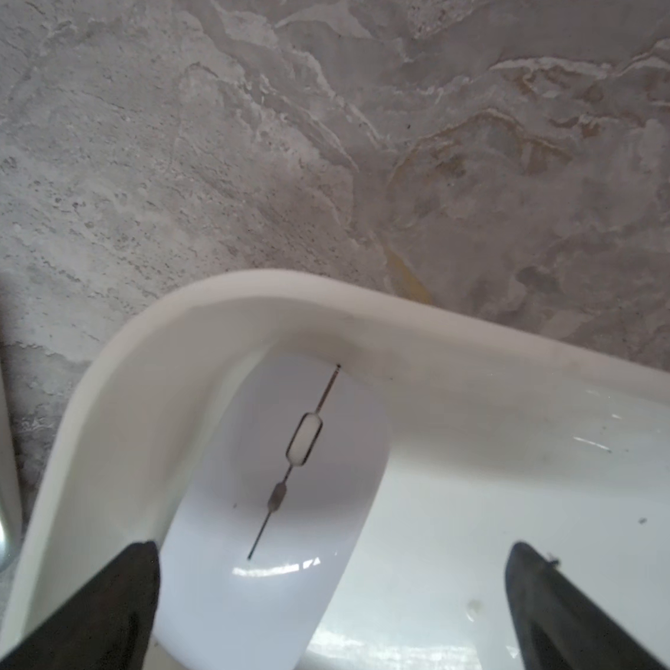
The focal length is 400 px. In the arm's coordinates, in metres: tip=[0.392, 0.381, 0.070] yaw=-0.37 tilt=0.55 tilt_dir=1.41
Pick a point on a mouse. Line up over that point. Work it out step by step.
Mouse: pixel (278, 509)
Spot straight below the gripper: (345, 520)
Gap right in the image ≈ -0.021 m
Gap up in the image ≈ 0.002 m
Image right, in the arm's axes = (cos(yaw), sin(yaw)) = (cos(-0.37), sin(-0.37)) = (0.932, -0.362)
Image up, in the arm's axes = (-sin(yaw), cos(yaw)) = (0.362, 0.932)
Move = gap right * image right + gap up * image up = -0.021 * (0.932, -0.362) + 0.002 * (0.362, 0.932) = (-0.019, 0.009) m
New position = tip + move = (0.392, 0.381) + (-0.019, 0.009) = (0.373, 0.390) m
Distance to move = sqrt((-0.019)^2 + 0.009^2) = 0.021 m
Lined up already (within 0.02 m)? 0.021 >= 0.02, so no
